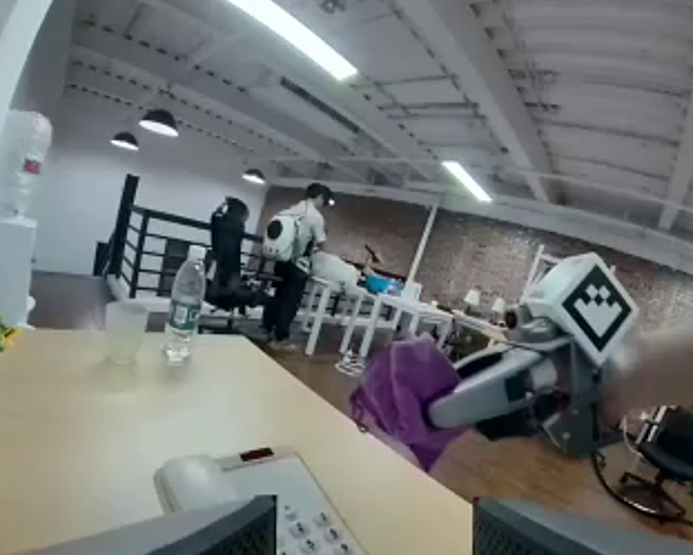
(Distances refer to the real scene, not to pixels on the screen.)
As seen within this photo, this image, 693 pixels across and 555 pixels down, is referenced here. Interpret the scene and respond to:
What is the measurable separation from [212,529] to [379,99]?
14.230 feet

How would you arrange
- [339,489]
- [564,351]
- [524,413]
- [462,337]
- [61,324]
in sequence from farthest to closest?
1. [462,337]
2. [61,324]
3. [339,489]
4. [524,413]
5. [564,351]

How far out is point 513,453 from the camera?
2.401 metres

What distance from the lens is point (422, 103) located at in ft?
11.758

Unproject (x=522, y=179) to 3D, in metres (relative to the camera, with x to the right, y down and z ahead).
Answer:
(2.454, -1.469, 4.466)

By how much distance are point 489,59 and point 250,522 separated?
312.1 centimetres

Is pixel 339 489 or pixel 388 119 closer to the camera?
pixel 339 489

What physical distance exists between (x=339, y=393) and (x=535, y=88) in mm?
3154

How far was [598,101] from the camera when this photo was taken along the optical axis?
2.387 meters

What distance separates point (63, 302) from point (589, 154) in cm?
555.5

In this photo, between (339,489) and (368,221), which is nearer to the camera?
(339,489)

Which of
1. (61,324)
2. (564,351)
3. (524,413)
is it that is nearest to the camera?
(564,351)

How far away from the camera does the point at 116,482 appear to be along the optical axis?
0.947 feet

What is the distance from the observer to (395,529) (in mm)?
338

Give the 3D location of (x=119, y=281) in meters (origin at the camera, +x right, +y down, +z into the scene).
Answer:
(-2.456, -0.033, 3.336)

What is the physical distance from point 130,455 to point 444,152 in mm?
4933

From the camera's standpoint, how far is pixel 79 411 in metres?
0.378

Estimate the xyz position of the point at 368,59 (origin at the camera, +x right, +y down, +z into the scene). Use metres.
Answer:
(0.188, -2.129, 3.099)

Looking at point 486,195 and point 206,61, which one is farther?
point 486,195

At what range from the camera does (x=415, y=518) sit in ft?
1.199

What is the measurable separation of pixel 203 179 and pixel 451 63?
4587 millimetres

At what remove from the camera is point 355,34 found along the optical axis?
9.093ft

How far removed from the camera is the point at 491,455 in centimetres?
226.2
